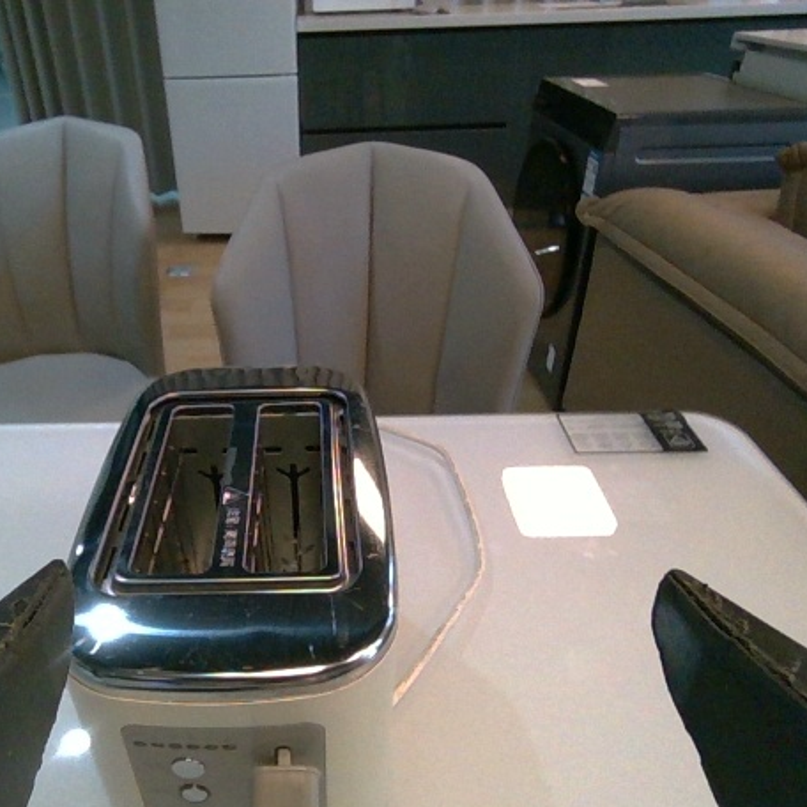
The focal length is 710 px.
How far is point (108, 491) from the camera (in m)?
0.369
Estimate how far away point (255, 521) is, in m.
0.345
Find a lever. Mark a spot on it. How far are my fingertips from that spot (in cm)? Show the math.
Where the fingertips would meet: pixel (360, 591), depth ~ 10.0 cm
Lever: pixel (284, 788), depth ~ 29.0 cm
Ahead = object depth - fingertip depth = 29.0 - 10.0 = 19.0 cm
Right of the fingertips ~ -1.6 cm
Down from the fingertips ~ 12.4 cm
Straight-line distance = sqrt(ahead**2 + right**2 + down**2) = sqrt(19.0**2 + (-1.6)**2 + 12.4**2) = 22.7 cm
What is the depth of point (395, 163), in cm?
106.7
